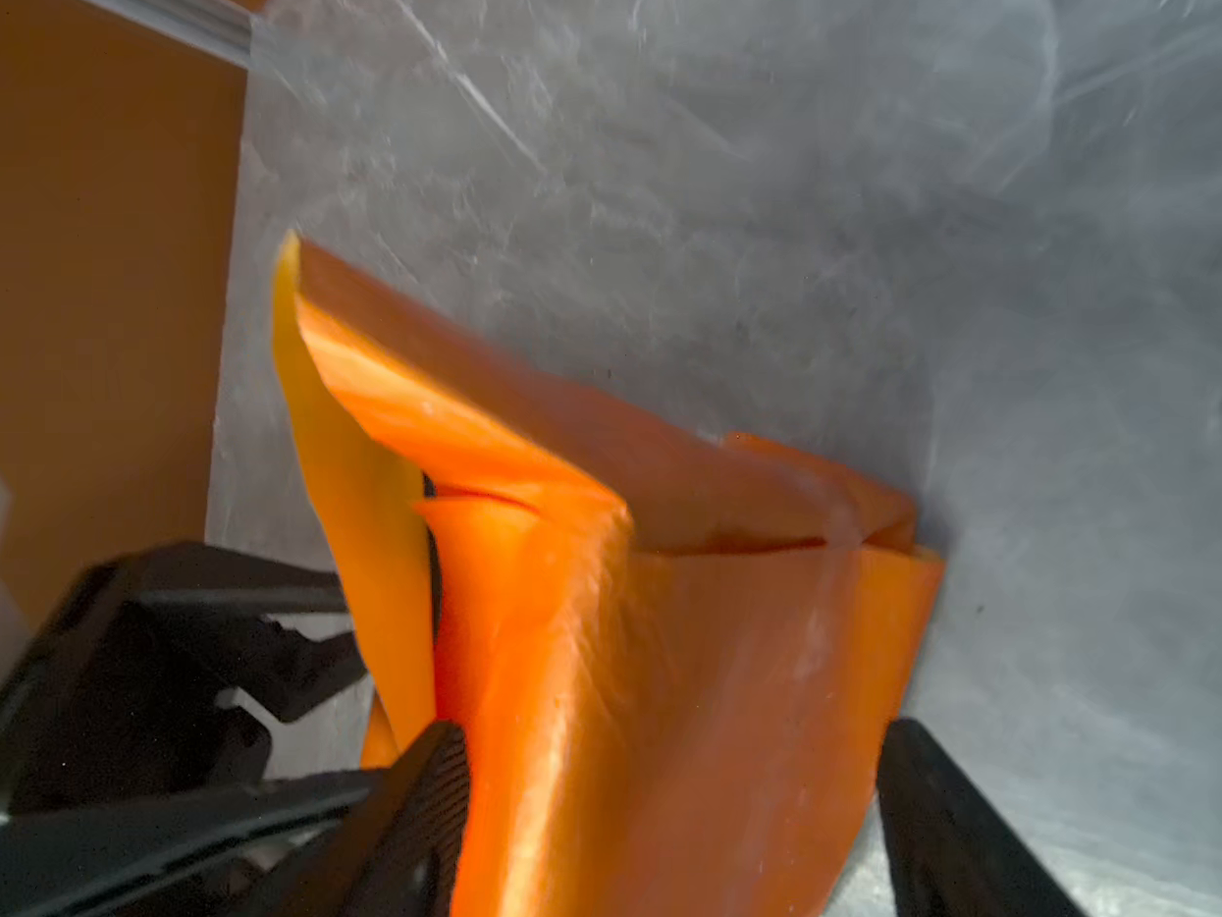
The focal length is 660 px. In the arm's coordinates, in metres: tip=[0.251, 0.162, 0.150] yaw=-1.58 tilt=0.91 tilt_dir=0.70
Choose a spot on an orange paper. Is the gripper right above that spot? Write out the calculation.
Orange paper: pixel (685, 592)
Going straight down, the gripper lands at: (968, 627)
Gap right in the picture ≈ -0.019 m
Gap up in the picture ≈ 0.018 m
Picture right, in the arm's axes = (cos(yaw), sin(yaw)) = (cos(-1.58), sin(-1.58)) = (-0.009, -1.000)
Picture up, in the arm's axes = (-sin(yaw), cos(yaw)) = (1.000, -0.009)
Move = gap right × picture right + gap up × picture up = -0.019 × (-0.009, -1.000) + 0.018 × (1.000, -0.009) = (0.018, 0.019) m
Goal = tip + move = (0.251, 0.162) + (0.018, 0.019) = (0.269, 0.181) m
Distance to move = √(0.018² + 0.019²) = 0.026 m
Lined up (within 0.02 m)? 0.026 ≥ 0.02, so no
